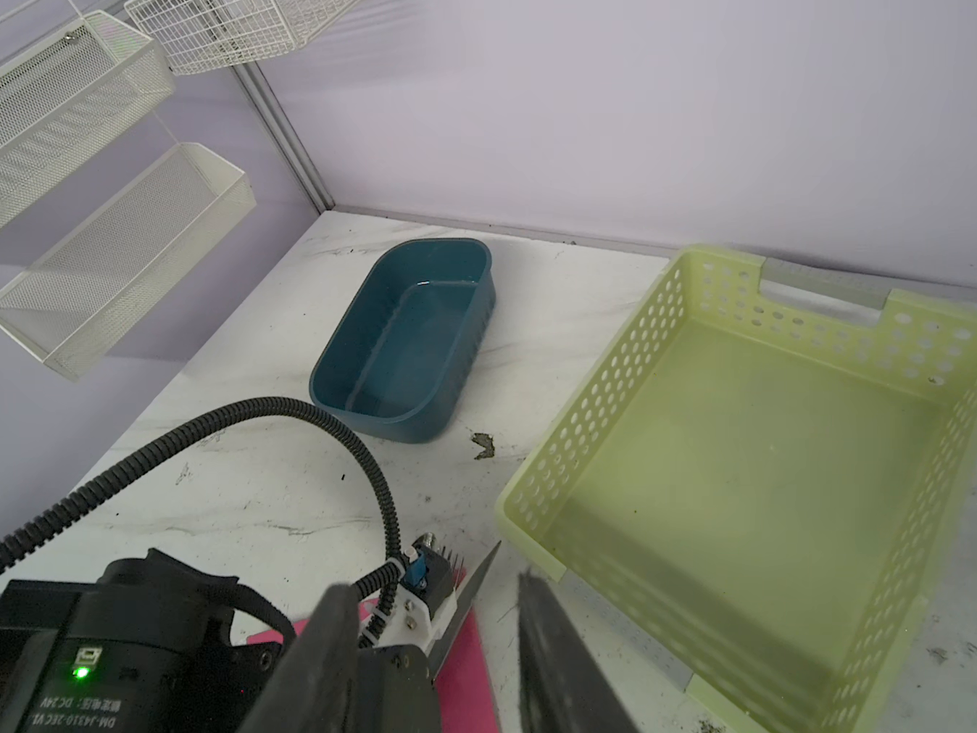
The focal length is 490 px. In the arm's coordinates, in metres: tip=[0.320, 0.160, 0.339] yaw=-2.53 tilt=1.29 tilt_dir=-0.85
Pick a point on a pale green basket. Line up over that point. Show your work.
Pale green basket: pixel (744, 479)
Spot straight below the gripper: below the picture
Offset right in the picture ≈ 0.149 m
Offset up in the picture ≈ 0.159 m
Picture right, in the arm's axes = (cos(yaw), sin(yaw)) = (cos(-2.53), sin(-2.53)) = (-0.819, -0.574)
Picture up, in the arm's axes = (-sin(yaw), cos(yaw)) = (0.574, -0.819)
Move = offset right × picture right + offset up × picture up = 0.149 × (-0.819, -0.574) + 0.159 × (0.574, -0.819) = (-0.031, -0.216) m
New position = tip + move = (0.320, 0.160) + (-0.031, -0.216) = (0.289, -0.056) m
Length of the move = √((-0.031)² + (-0.216)²) = 0.218 m
Already lined up (within 0.02 m)? 0.218 ≥ 0.02, so no
